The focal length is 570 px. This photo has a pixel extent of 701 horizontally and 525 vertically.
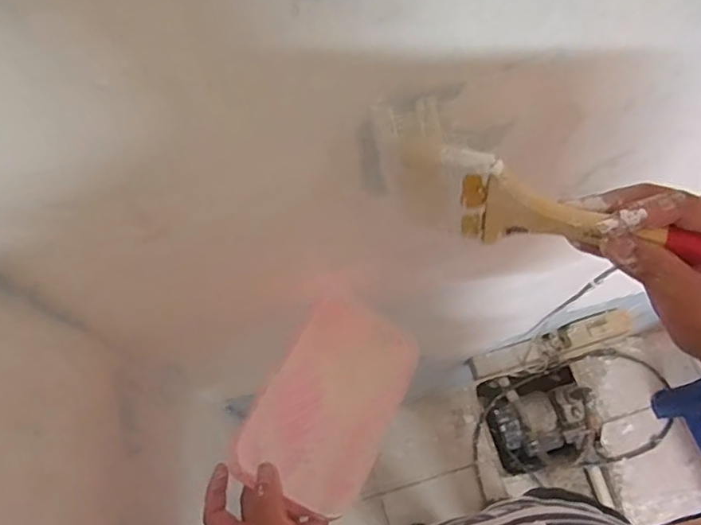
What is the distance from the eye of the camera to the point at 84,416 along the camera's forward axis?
458mm

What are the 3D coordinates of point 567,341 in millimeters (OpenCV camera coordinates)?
(416, 152, 1064)

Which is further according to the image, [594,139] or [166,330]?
[166,330]

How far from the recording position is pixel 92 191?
335 millimetres

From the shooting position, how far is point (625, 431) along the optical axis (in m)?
1.355

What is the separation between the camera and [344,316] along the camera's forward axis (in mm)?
548

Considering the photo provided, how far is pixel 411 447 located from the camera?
1.337 metres

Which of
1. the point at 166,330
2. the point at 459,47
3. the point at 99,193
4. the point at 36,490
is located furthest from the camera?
the point at 166,330

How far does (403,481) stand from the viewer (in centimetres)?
130.3

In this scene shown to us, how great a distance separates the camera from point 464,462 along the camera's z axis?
133.2 cm

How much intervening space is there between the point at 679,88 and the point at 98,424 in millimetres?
528

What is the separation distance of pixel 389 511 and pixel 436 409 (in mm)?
258

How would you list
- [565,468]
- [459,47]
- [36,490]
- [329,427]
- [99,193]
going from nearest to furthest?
[459,47], [99,193], [36,490], [329,427], [565,468]

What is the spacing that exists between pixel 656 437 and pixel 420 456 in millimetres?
571

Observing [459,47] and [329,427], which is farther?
[329,427]

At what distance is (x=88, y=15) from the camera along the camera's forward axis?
227 millimetres

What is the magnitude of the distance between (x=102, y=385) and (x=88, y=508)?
0.342 feet

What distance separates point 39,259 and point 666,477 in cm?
141.3

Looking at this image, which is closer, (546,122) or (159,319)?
(546,122)

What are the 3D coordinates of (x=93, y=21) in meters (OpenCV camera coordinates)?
(-0.102, -0.096, 0.230)

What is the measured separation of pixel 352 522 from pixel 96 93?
1170mm

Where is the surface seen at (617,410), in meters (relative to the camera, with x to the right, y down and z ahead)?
(0.662, 0.368, 1.371)

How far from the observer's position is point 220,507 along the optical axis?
473mm
